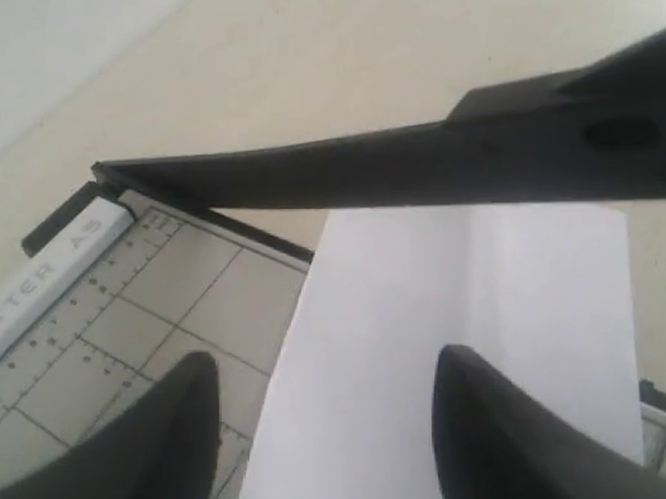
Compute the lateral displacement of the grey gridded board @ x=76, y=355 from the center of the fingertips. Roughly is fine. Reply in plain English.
4 in left, more or less.

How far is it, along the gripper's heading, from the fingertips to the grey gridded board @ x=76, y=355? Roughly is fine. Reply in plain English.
I'd say 4 in.

